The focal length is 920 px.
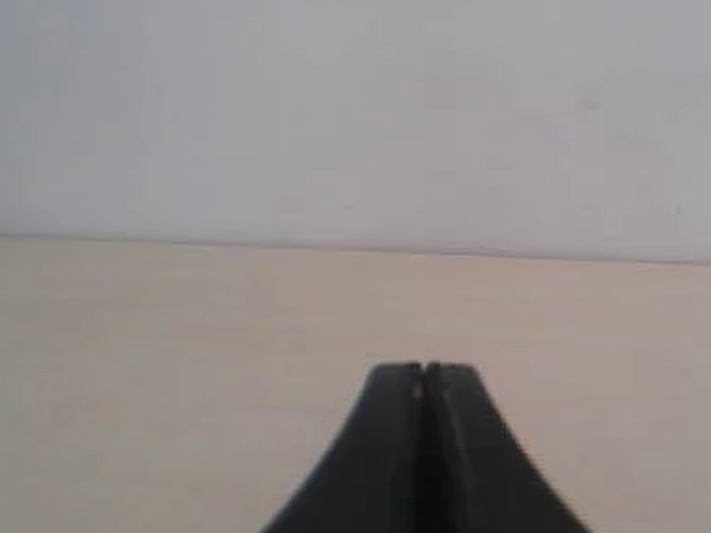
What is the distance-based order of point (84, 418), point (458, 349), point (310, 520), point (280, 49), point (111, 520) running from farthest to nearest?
point (280, 49), point (458, 349), point (84, 418), point (111, 520), point (310, 520)

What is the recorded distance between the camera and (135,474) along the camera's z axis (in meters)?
0.480

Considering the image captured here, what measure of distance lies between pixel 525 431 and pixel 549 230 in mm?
243

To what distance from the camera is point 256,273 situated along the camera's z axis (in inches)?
26.93

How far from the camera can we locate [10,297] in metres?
0.647

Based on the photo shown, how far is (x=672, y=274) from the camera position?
0.688 m

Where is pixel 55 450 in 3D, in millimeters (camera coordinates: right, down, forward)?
(-153, 93, 497)

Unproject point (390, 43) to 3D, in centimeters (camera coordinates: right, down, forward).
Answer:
(2.5, -16.1, 65.1)

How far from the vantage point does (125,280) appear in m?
0.672

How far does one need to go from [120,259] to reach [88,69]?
0.141 m

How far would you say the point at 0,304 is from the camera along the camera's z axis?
0.636m

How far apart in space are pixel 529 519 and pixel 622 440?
1.479 ft

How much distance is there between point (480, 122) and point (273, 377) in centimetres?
25.1

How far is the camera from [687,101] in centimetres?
65.4

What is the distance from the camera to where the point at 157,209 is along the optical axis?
729 mm

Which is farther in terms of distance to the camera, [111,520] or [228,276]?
[228,276]

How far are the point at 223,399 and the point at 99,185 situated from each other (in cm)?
26.1

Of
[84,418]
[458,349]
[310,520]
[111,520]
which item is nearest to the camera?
[310,520]

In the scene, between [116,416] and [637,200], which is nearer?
[116,416]

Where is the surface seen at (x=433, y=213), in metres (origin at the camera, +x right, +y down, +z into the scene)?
(0.061, -0.041, 0.713)

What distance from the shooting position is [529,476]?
3.31 inches

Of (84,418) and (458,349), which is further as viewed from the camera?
(458,349)

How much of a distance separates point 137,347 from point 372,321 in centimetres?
15.0
